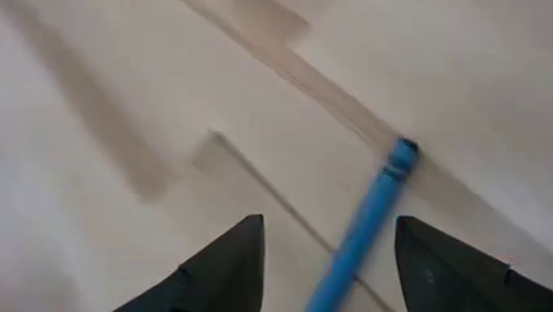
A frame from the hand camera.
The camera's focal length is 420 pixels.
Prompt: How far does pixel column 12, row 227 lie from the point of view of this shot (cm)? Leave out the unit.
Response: 20.4

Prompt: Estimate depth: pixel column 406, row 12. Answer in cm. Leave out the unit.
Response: 15.6

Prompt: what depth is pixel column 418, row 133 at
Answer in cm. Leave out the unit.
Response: 14.1

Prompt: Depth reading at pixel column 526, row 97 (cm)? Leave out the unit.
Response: 13.0

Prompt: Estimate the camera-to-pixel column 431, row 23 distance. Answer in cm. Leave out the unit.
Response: 15.1

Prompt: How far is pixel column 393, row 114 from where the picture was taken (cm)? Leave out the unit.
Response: 14.6

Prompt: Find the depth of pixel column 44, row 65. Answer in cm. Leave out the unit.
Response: 23.1

